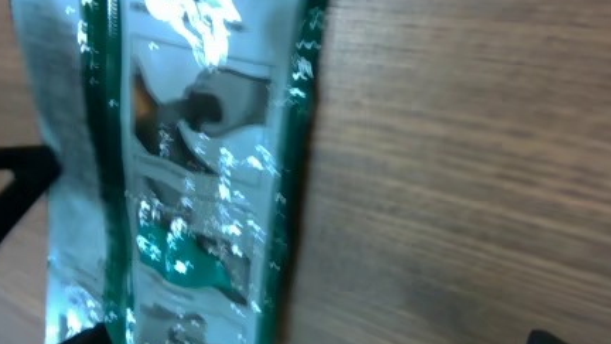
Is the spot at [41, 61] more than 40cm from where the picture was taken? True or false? false
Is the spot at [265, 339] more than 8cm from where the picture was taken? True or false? true
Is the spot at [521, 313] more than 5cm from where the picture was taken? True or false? true
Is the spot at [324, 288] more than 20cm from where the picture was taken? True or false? false
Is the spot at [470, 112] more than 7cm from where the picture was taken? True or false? true
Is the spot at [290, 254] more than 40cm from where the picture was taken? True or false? false
